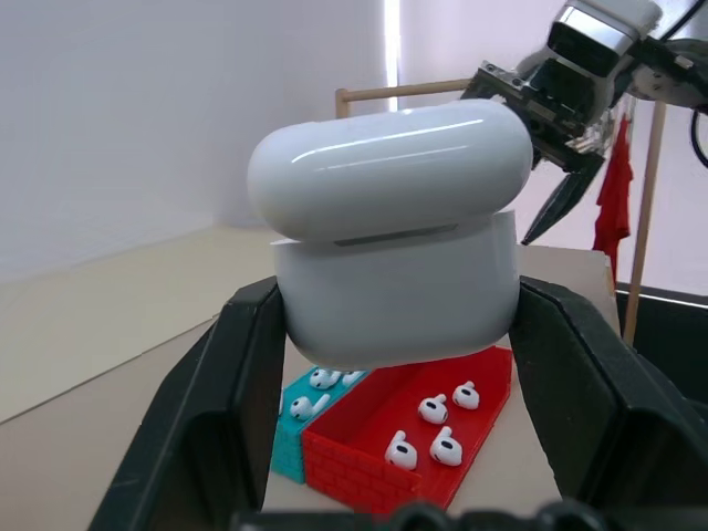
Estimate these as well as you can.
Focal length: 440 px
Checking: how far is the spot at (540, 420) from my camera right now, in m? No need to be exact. 0.08 m
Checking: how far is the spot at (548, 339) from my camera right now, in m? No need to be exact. 0.08 m
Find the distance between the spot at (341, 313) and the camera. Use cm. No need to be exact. 9 cm
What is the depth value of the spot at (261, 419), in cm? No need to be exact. 7 cm
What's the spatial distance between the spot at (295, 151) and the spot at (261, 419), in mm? 45 mm
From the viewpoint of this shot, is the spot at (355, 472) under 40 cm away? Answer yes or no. yes
